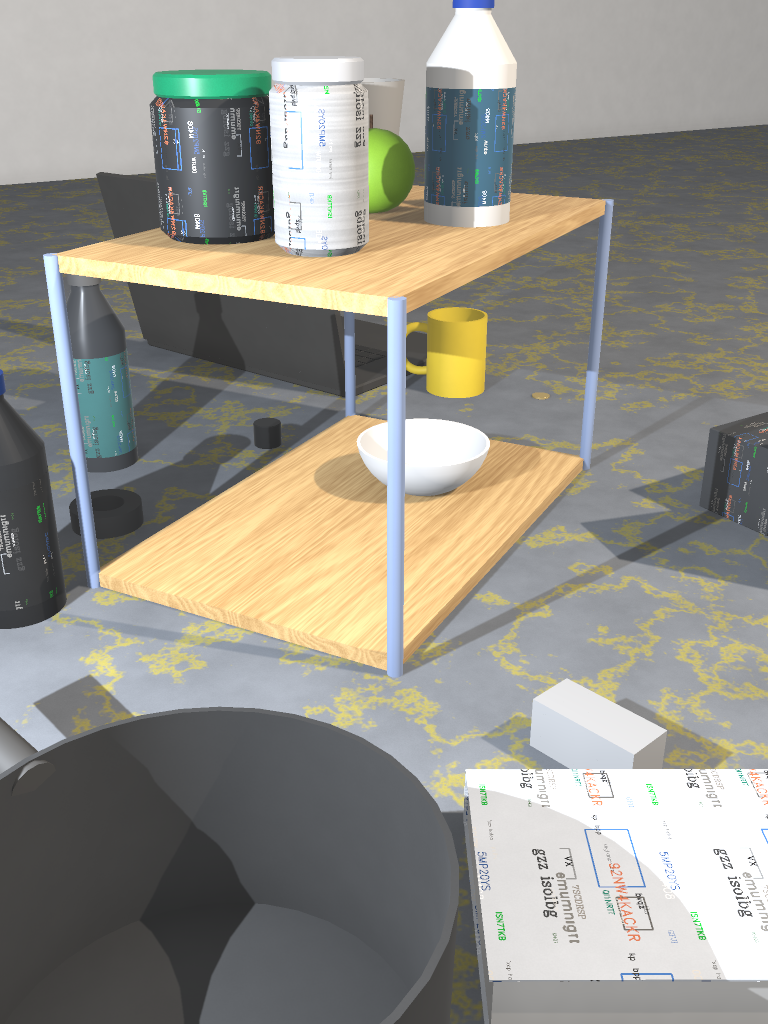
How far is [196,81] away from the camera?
69.2 centimetres

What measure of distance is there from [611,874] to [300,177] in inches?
17.79

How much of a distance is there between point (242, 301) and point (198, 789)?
84.0 cm

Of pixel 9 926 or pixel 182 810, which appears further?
pixel 182 810

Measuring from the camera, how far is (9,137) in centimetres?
271.5

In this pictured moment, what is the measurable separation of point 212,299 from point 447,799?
0.831 m

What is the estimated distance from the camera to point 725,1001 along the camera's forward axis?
44.6 centimetres

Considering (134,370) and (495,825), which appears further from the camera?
(134,370)

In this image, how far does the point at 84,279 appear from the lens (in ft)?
3.128

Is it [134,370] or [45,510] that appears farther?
[134,370]

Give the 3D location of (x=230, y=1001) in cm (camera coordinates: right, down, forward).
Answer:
(-6.7, 21.5, 46.5)

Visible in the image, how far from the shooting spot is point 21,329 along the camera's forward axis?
147.9 cm

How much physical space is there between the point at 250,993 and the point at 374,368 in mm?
895

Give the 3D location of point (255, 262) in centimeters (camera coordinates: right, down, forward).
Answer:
(-8.3, -16.1, 68.6)

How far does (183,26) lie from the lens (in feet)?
9.386

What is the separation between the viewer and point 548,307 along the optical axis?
5.219ft

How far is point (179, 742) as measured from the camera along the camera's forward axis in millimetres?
477

